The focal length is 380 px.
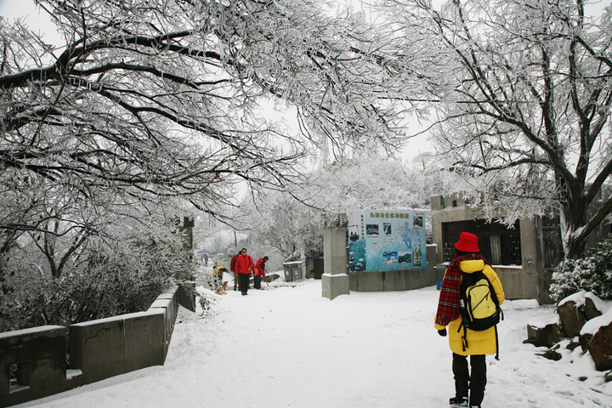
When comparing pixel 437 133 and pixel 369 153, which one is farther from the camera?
pixel 437 133

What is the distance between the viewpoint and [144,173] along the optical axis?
447 cm

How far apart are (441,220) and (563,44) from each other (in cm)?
799

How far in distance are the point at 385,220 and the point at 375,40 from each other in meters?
9.47

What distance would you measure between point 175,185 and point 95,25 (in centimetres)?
195

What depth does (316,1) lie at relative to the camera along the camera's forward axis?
3.73 meters

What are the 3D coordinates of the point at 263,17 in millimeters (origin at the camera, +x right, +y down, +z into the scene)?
(-375, -1631, 3354)

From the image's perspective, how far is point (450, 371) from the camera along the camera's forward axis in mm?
5148

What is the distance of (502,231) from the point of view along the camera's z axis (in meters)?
11.4

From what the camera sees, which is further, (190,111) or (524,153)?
(524,153)

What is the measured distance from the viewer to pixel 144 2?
3.51m

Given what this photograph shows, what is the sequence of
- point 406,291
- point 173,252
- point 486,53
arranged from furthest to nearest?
point 406,291
point 173,252
point 486,53

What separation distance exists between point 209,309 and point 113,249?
468 cm

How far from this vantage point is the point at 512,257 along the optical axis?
1106cm

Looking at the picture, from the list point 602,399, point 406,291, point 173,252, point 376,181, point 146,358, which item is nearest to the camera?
point 602,399

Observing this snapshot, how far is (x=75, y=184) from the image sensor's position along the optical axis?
4203mm

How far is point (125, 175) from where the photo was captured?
14.3 ft

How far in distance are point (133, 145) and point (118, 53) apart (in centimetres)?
108

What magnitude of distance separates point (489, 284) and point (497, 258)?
8622 mm

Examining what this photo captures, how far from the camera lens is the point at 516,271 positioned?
10367 mm

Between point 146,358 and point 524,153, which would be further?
point 524,153

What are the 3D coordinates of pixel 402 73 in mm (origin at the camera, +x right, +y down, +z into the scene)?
(1020, -1380, 4059)

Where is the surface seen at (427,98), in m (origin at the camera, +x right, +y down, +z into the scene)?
(1.46, -1.26, 4.58)
